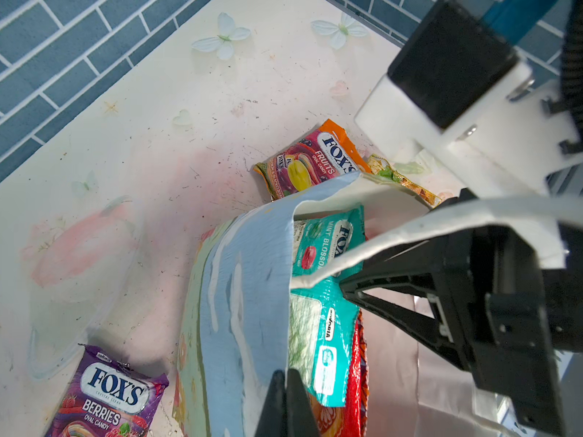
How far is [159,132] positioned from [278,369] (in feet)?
1.499

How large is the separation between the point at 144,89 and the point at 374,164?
0.433 m

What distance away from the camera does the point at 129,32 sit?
45.8 cm

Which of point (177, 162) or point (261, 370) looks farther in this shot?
point (177, 162)

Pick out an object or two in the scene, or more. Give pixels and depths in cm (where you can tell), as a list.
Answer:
- teal packet (326, 339): 16.1 cm
- purple packet (110, 393): 29.4 cm
- paper bag (247, 284)
- red packet (355, 378)

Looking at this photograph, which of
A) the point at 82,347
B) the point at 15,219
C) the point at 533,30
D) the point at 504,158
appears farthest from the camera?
the point at 533,30

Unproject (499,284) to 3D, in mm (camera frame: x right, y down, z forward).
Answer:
(89, 27, 105)

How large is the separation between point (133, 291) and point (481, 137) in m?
0.424

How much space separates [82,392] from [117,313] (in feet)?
0.312

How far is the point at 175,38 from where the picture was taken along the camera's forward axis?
49.5 centimetres

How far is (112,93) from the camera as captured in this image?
45.5cm

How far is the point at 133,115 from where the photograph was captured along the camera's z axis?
0.443 metres

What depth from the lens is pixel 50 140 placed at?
1.388ft

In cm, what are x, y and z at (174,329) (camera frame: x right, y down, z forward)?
(-16.9, 15.1, 34.2)

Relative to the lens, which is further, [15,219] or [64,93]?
[64,93]

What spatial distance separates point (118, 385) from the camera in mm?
299

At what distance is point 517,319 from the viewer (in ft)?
0.310

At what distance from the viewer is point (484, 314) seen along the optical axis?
0.358 feet
